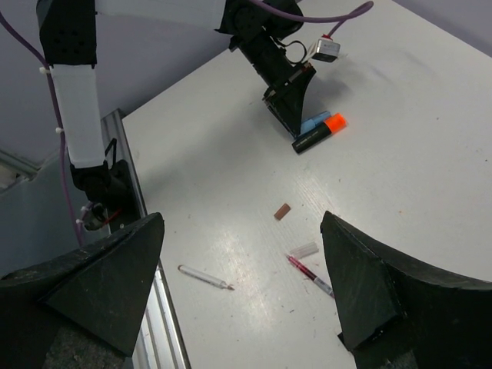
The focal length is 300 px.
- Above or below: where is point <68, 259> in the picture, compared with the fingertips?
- Below.
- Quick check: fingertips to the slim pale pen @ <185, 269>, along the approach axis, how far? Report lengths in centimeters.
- 14.4cm.
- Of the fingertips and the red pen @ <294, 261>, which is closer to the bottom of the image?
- The red pen @ <294, 261>.
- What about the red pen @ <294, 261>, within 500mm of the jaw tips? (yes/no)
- Yes.
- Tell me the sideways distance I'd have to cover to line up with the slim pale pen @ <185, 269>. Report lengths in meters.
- 0.114m left.
